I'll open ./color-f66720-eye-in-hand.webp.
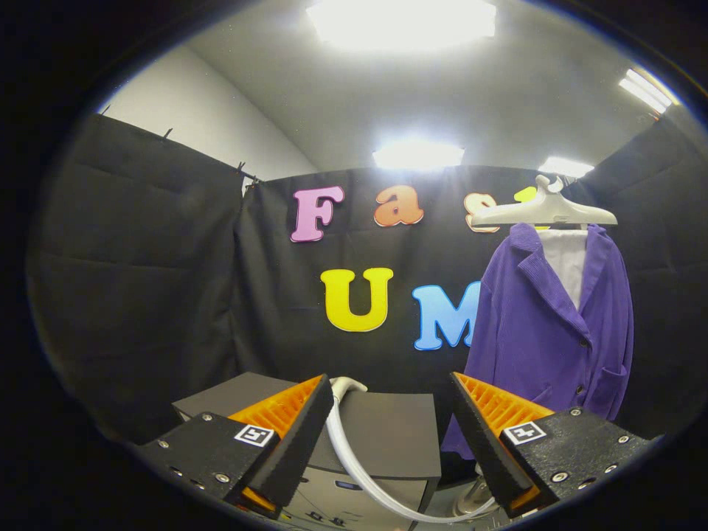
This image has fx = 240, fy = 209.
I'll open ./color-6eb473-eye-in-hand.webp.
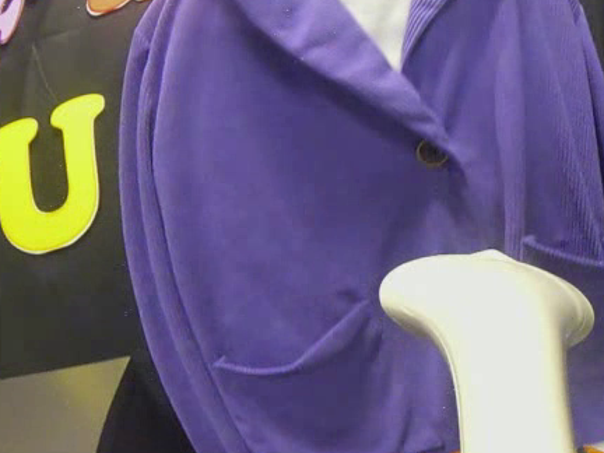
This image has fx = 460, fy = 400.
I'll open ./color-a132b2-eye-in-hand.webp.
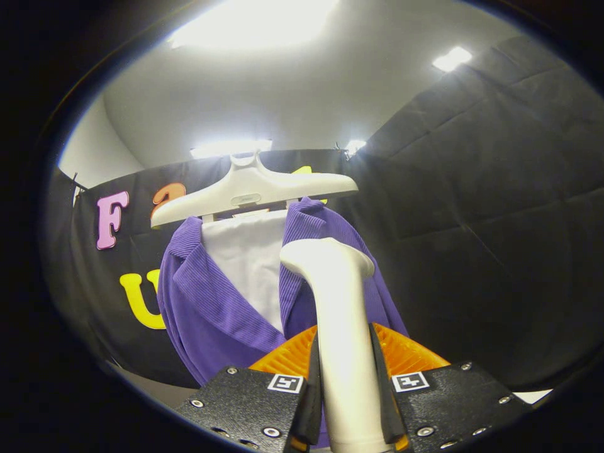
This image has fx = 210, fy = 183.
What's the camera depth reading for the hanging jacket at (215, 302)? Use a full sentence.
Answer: In camera coordinates, the hanging jacket at (215, 302) has a depth of 23.6 centimeters.
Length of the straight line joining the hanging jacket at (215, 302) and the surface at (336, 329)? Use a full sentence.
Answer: As the crow flies, the hanging jacket at (215, 302) to the surface at (336, 329) is 19.3 centimeters.
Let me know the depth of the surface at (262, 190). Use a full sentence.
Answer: In camera coordinates, the surface at (262, 190) has a depth of 32.9 centimeters.
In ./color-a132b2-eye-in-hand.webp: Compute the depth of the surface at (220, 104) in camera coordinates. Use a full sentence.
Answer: The camera sees the surface at (220, 104) at a depth of 186.5 centimeters.
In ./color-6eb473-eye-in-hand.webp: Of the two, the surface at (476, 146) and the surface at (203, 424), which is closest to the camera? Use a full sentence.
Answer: Between the surface at (476, 146) and the surface at (203, 424), the one closer to the camera is the surface at (476, 146).
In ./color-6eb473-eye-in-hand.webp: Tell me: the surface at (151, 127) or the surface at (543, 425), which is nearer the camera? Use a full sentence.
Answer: The surface at (151, 127) and the surface at (543, 425) differ in depth, and the closer of them is the surface at (543, 425).
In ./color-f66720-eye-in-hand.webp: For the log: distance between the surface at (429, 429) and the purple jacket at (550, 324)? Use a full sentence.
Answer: Taking depth into account, the surface at (429, 429) and the purple jacket at (550, 324) are 31.6 centimeters apart.
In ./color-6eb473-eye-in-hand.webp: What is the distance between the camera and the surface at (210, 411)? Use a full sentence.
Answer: Seen from the camera, the surface at (210, 411) lies at a depth of 33.2 centimeters.
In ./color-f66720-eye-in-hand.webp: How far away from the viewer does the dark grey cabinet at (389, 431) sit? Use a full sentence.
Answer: The photo places the dark grey cabinet at (389, 431) at a depth of 32.3 centimeters.
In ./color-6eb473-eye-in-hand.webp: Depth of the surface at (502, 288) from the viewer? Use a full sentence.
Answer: The range from the camera to the surface at (502, 288) is 15.2 centimeters.
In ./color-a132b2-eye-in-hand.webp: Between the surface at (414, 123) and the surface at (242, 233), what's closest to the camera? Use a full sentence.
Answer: Of the surface at (414, 123) and the surface at (242, 233), the lower depth value goes to the surface at (242, 233).
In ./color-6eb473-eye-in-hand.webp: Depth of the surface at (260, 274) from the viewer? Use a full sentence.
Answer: The surface at (260, 274) sits 31.3 centimeters from the camera.
